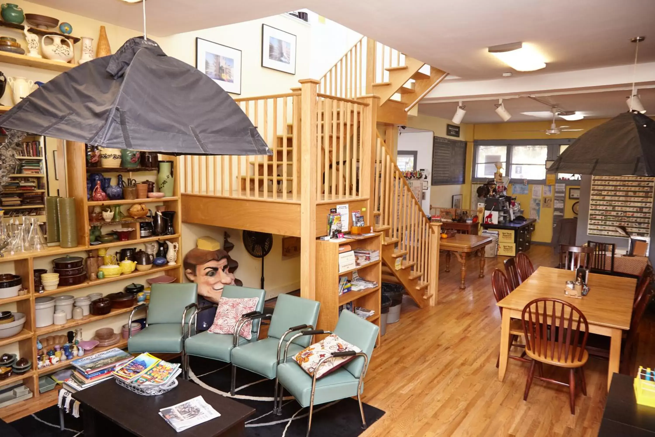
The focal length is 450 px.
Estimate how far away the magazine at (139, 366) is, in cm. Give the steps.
Endpoints: (113, 373), (160, 359)
True size ≈ 33.3 cm
Size in pixels = √((160 − 113)² + (373 − 359)²) = 49 px
Depth = focal length × true size ÷ size in pixels = 450 × 33.3 ÷ 49 = 305.8 cm
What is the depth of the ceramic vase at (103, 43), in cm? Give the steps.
Endpoints: (103, 25), (103, 56)
True size ≈ 27.6 cm
Size in pixels = 56 − 25 = 31 px
Depth = focal length × true size ÷ size in pixels = 450 × 27.6 ÷ 31 = 400.6 cm
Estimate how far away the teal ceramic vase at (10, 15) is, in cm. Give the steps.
Endpoints: (0, 14), (24, 14)
True size ≈ 18.7 cm
Size in pixels = 24 − 0 = 24 px
Depth = focal length × true size ÷ size in pixels = 450 × 18.7 ÷ 24 = 350.6 cm
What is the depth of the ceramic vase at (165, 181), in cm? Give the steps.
Endpoints: (165, 160), (165, 196)
True size ≈ 36.8 cm
Size in pixels = 196 − 160 = 36 px
Depth = focal length × true size ÷ size in pixels = 450 × 36.8 ÷ 36 = 460.0 cm
